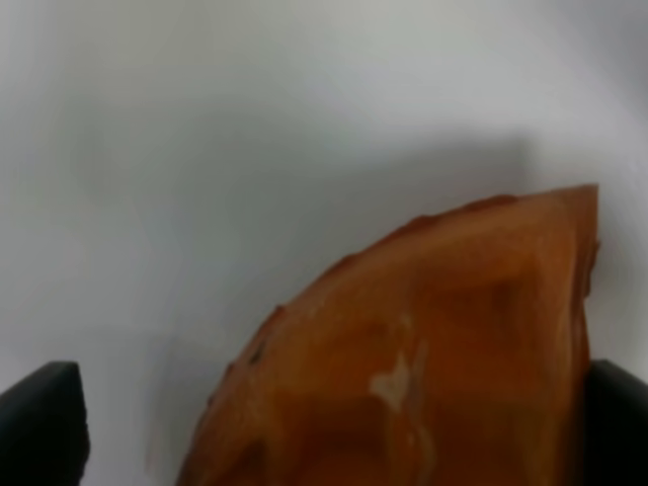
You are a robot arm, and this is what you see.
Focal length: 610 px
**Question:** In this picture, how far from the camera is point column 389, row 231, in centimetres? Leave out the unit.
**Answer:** 11.7

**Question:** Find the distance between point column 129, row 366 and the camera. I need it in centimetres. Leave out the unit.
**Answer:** 13.4

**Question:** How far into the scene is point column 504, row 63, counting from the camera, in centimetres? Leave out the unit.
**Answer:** 11.0

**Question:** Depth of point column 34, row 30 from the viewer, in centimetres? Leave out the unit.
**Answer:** 12.6

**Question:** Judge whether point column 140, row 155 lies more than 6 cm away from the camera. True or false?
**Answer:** True

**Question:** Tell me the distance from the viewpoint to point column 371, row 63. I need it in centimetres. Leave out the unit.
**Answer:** 11.3

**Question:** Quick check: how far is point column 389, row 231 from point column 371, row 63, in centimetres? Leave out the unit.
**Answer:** 3.1

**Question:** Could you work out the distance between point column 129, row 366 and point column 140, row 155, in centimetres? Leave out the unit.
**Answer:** 4.6

